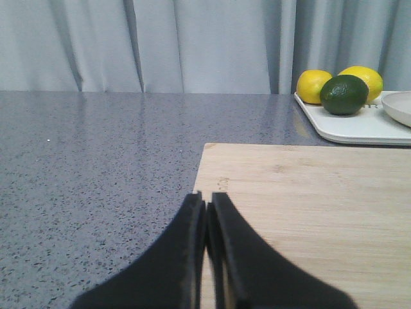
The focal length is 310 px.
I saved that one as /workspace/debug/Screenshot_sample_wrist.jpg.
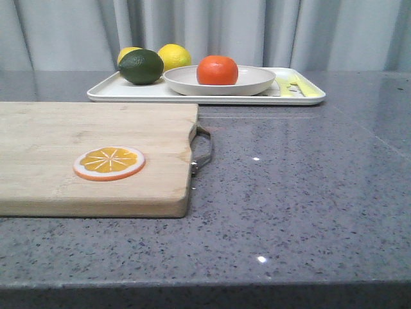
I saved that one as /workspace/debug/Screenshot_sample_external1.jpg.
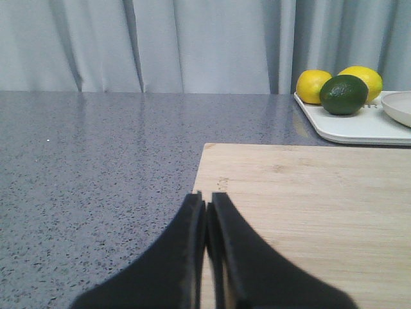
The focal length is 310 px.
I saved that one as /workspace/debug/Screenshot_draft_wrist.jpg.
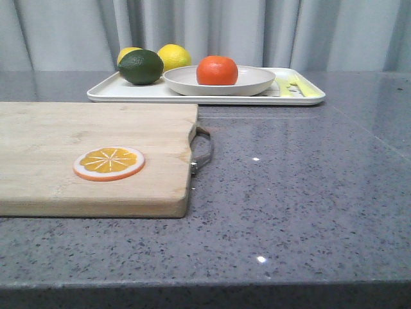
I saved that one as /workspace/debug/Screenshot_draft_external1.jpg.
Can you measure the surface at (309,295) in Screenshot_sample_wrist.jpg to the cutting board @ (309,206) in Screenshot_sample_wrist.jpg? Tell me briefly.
0.210 metres or so.

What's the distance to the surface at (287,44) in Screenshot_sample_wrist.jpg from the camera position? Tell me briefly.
0.648 metres from the camera.

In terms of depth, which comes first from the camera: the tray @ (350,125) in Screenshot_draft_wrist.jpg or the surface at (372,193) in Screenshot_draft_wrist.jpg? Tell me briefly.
It looks like the surface at (372,193) in Screenshot_draft_wrist.jpg is nearer.

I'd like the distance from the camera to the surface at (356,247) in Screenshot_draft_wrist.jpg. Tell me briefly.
Looks like 0.214 metres.

